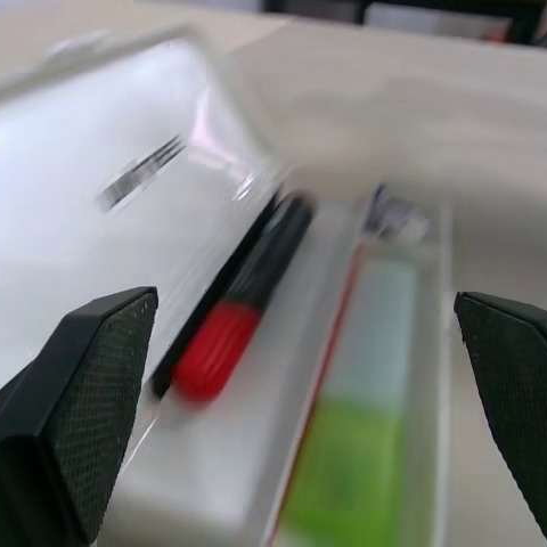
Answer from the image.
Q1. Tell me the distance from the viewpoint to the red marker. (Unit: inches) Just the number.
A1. 5.4

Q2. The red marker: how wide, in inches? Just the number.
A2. 0.6

